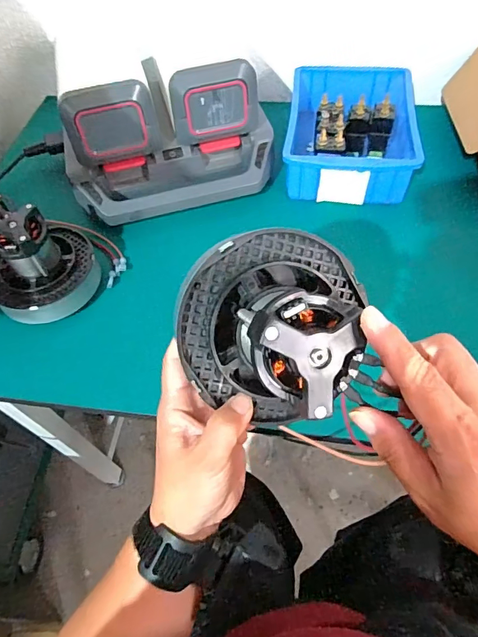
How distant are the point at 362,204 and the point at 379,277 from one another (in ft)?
0.42

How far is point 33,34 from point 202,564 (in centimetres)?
84.5

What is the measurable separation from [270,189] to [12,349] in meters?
0.42

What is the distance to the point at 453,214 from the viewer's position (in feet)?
1.88

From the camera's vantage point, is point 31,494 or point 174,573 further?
point 31,494

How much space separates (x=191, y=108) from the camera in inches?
20.53

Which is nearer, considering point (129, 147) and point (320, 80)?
point (129, 147)

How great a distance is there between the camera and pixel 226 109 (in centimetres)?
53.4

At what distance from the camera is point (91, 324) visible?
2.152 ft

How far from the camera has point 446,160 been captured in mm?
616

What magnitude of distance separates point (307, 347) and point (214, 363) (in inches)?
3.26

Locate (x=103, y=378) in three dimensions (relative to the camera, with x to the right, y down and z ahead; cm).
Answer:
(-21.1, 9.3, 66.0)

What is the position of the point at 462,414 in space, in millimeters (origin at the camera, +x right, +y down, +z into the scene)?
(101, 43, 192)

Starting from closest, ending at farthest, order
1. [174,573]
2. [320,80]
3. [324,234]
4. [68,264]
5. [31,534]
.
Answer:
1. [174,573]
2. [68,264]
3. [324,234]
4. [320,80]
5. [31,534]

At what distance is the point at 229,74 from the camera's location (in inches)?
20.43

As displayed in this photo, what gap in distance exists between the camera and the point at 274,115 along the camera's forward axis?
2.442 feet

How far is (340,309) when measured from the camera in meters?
0.22

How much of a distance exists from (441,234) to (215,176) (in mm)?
318

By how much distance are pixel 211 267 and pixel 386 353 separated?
117 millimetres

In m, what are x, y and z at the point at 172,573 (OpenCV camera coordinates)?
(-0.042, 0.163, 0.270)

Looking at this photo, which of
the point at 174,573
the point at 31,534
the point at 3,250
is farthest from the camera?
the point at 31,534

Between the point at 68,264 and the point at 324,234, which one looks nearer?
the point at 68,264

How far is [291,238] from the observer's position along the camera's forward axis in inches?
10.55
